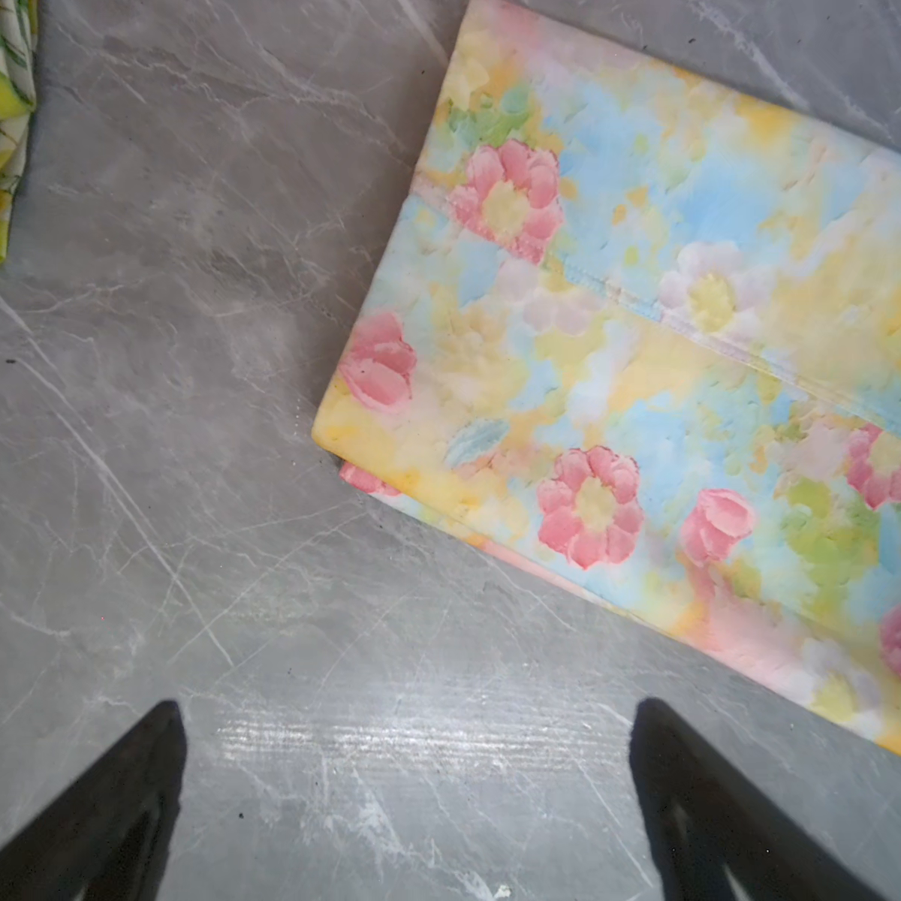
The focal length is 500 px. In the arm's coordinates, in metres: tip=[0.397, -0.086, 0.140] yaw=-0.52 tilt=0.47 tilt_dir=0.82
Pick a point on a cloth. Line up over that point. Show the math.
Cloth: at (742, 373)
Going straight down, the gripper lands at: (383, 565)
Offset right in the image ≈ 0.150 m
Offset up in the image ≈ 0.076 m
Image right, in the arm's axes = (cos(yaw), sin(yaw)) = (cos(-0.52), sin(-0.52)) = (0.868, -0.497)
Image up, in the arm's axes = (-sin(yaw), cos(yaw)) = (0.497, 0.868)
Move = offset right * image right + offset up * image up = 0.150 * (0.868, -0.497) + 0.076 * (0.497, 0.868) = (0.168, -0.009) m
Target = tip + move = (0.397, -0.086) + (0.168, -0.009) = (0.565, -0.095) m
Distance to move = sqrt(0.168^2 + (-0.009)^2) = 0.168 m
Lined up before the move (within 0.02 m)? 0.168 >= 0.02, so no
